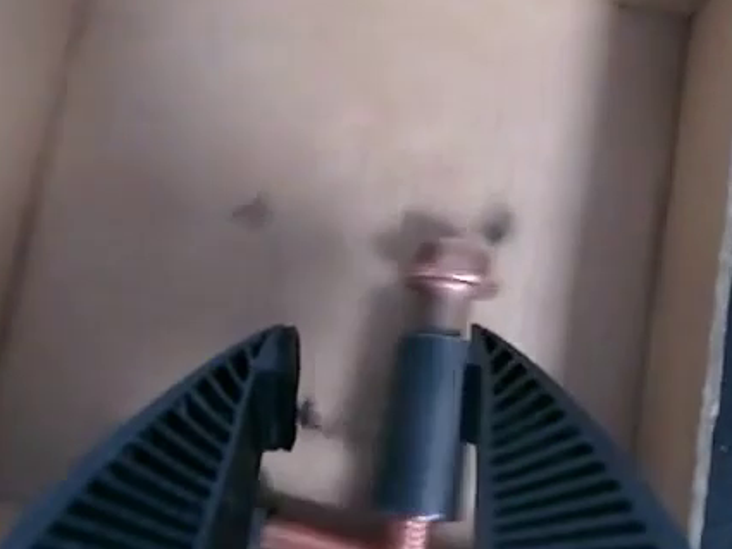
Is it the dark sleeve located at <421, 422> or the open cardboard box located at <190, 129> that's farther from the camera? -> the open cardboard box
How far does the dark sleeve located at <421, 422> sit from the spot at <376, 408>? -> 2.0 centimetres
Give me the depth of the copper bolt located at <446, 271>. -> 16.7 centimetres
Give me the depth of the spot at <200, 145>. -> 18.5 centimetres
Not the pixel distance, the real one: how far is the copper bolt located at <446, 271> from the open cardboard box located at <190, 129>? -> 7.1 centimetres
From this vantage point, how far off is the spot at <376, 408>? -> 17.6 centimetres
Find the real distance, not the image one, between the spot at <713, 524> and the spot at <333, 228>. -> 10.1 centimetres
